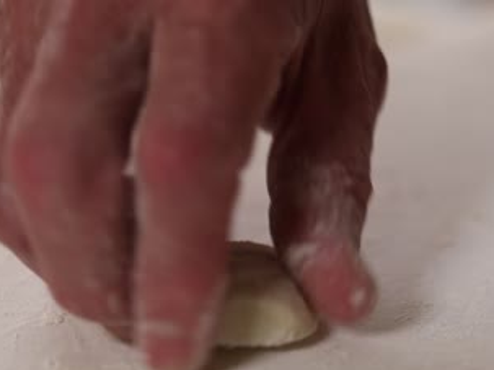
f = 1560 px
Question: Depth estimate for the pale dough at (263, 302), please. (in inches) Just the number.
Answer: 13.5

